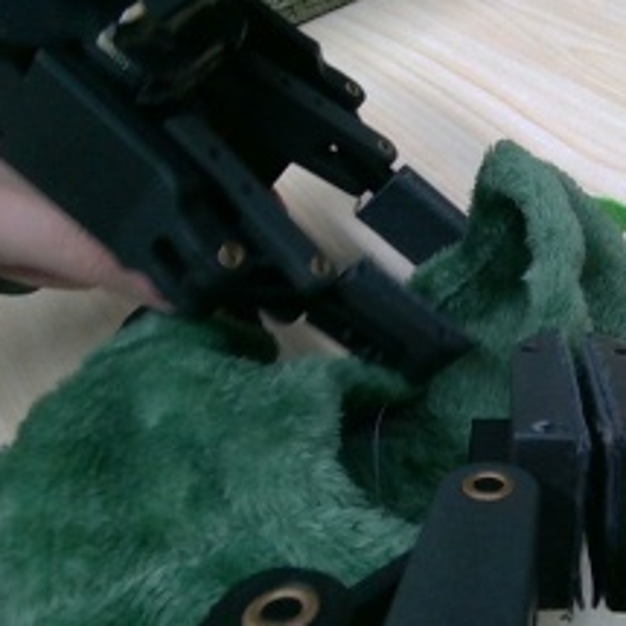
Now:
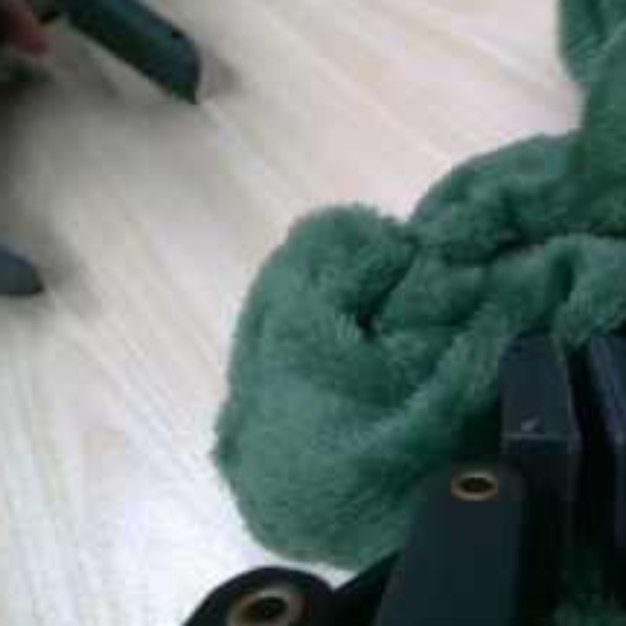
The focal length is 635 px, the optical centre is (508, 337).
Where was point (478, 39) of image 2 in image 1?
hidden
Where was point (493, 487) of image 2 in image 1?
on the gripper
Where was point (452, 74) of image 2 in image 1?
hidden
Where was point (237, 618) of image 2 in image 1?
on the gripper
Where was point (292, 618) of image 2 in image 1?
on the gripper
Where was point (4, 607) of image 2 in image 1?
out of view
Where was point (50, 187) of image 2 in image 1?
out of view
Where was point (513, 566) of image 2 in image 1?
on the gripper
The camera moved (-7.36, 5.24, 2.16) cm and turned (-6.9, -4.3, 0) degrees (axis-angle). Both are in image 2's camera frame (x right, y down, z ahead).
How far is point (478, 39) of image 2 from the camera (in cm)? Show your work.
Same point in image 1: hidden, so can't triangulate
Depth: about 20.9 cm
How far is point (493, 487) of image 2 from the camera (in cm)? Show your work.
Same point in image 1: it moves with the camera, so can't triangulate
Depth: about 6.8 cm
